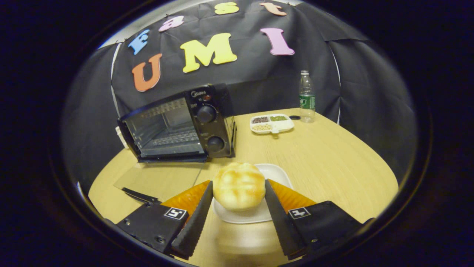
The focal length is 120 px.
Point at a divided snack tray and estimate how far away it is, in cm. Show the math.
Position in the image: (272, 123)
Edges: (249, 125), (293, 122)
Span in pixels = sqrt((293 - 249)^2 + (125 - 122)^2) = 44 px
Actual span ≈ 17.3 cm
Depth = focal length * actual span / span in pixels = 120 * 17.3 / 44 = 47.2 cm
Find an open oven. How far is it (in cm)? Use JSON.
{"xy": [177, 126], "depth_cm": 46.8}
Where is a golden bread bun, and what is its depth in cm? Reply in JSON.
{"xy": [239, 185], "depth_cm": 12.2}
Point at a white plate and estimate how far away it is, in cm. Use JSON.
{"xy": [276, 174], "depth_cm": 23.0}
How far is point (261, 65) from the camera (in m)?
0.589
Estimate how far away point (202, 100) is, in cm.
22.4
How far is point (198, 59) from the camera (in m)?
0.574
